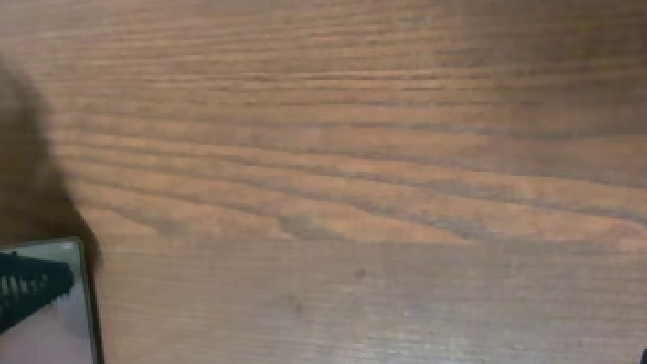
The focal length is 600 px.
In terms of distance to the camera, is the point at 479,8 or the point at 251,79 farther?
the point at 251,79

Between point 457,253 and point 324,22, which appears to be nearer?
point 457,253

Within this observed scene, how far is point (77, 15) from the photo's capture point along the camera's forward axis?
0.408m

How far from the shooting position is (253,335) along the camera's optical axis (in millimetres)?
320

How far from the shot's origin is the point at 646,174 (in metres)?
0.270

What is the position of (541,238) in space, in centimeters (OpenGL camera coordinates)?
(10.2, -2.7, -28.0)

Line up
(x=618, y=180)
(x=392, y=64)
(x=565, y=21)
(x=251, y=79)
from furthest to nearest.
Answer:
(x=251, y=79) > (x=392, y=64) > (x=565, y=21) > (x=618, y=180)

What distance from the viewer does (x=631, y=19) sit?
285 millimetres

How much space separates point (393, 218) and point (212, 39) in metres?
0.160

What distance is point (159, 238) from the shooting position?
13.82 inches

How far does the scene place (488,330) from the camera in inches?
11.01

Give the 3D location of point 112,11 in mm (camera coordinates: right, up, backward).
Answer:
(-141, 114, -397)

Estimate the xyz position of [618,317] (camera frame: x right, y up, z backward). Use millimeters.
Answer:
(131, -60, -263)

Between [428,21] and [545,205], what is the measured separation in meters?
0.115

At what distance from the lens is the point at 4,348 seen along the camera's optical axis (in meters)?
0.359

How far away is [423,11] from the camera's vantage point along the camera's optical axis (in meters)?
0.321

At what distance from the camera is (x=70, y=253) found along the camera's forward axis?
36.0 centimetres

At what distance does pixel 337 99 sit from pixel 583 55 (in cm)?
12.5

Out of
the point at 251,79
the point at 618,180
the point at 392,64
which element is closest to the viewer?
the point at 618,180

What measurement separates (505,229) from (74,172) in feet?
0.885

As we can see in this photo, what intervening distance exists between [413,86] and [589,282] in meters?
0.129

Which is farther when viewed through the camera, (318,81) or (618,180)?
(318,81)

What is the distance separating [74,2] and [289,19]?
16.8cm
